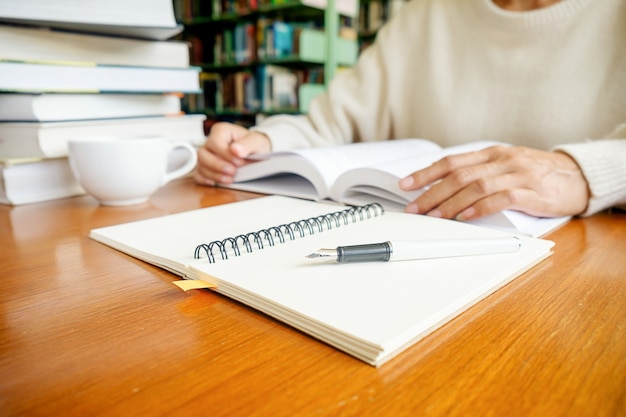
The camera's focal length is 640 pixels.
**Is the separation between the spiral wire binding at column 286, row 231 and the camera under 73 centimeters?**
yes

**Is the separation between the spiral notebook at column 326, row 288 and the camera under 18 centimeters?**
no

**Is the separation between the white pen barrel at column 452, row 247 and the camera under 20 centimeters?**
no

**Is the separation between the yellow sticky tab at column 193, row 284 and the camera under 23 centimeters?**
no

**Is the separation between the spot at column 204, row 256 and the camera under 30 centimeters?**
no

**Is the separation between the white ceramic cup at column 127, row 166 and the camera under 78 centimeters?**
yes

